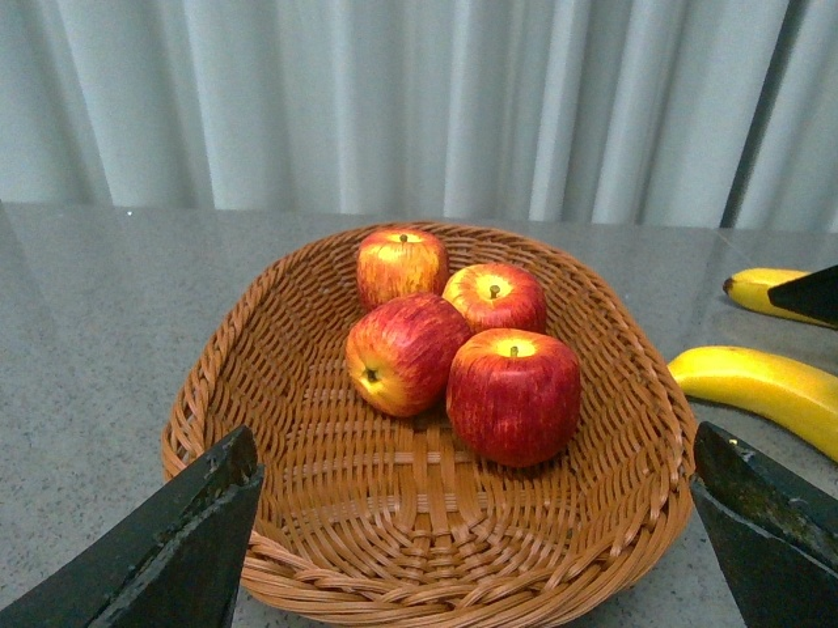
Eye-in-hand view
Q: Would lining up on the apple basket at (385,526) mean heading right?
A: no
Q: After a 11cm push forward along its pointing axis, is the end effector still shy of the apple basket at (385,526)?
A: no
Q: Say whether the arm needs to shift left or right to align with the deeper red apple at (495,295).
A: right
Q: On which side, left or right, of the fingers is the banana at (775,386)?
A: right
